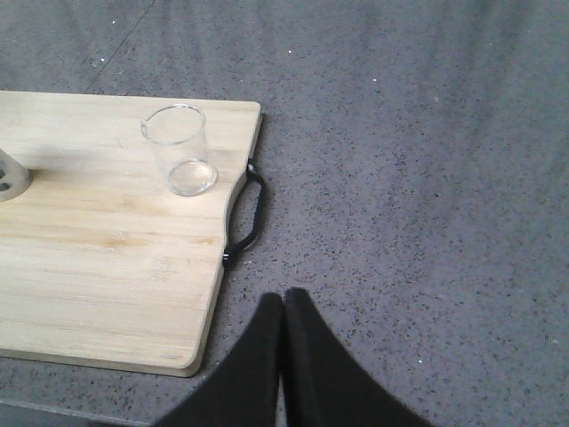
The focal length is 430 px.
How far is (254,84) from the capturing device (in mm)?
503

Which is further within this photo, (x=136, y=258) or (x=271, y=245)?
(x=271, y=245)

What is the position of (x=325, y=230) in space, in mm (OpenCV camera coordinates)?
(31, 22, 357)

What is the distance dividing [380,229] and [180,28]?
418mm

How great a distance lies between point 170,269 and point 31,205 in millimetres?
143

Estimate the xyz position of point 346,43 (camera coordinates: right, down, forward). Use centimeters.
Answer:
(7.4, -20.6, 55.8)

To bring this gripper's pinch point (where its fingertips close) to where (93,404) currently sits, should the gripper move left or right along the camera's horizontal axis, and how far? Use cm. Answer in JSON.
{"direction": "left", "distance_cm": 12.0}

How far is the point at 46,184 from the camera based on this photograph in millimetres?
378

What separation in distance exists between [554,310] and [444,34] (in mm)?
391

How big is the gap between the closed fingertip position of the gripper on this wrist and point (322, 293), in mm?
206

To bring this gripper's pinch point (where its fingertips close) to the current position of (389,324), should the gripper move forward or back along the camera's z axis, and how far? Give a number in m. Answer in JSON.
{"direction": "forward", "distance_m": 0.184}

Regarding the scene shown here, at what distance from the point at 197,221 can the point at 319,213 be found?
102mm

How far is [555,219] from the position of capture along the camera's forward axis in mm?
359

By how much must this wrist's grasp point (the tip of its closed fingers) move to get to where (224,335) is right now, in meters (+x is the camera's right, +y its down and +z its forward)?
(-0.044, 0.058, 0.181)

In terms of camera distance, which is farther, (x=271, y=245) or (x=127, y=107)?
(x=127, y=107)

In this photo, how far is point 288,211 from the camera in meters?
0.37

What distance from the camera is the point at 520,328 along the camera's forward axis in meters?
0.30

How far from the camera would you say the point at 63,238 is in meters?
0.34

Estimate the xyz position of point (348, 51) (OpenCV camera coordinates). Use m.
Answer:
(0.075, -0.191, 0.545)

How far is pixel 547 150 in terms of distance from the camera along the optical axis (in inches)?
16.28

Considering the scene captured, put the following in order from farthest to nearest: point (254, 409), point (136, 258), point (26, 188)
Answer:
point (26, 188), point (136, 258), point (254, 409)

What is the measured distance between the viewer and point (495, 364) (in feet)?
0.92

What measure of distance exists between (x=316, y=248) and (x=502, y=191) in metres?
0.17

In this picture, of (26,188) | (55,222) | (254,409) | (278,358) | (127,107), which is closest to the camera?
(254,409)

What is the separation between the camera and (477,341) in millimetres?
292

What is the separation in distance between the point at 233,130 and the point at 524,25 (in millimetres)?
425

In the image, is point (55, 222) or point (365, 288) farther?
point (55, 222)
